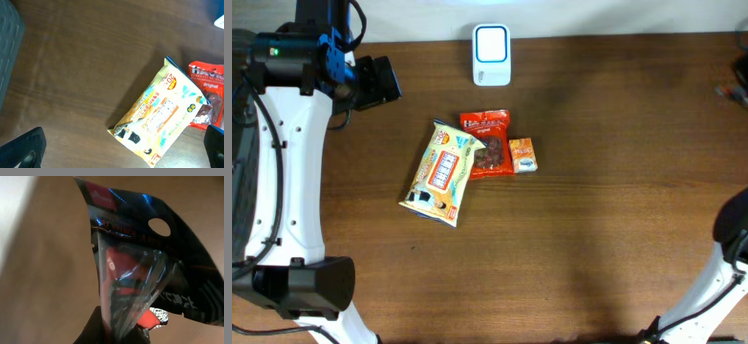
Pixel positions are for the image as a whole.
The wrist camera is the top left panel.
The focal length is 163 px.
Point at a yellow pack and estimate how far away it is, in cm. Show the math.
Location: (158, 112)
Endpoints: (126, 148), (190, 78)
Span in the image = sqrt((190 - 126)**2 + (148 - 78)**2) = 95 px
Physical span ~ 20.0 cm
Depth = focal length * physical span / span in the image = 163 * 20.0 / 95 = 34.3 cm
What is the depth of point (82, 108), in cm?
36.9
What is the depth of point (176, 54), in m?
0.385
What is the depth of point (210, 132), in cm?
9.1
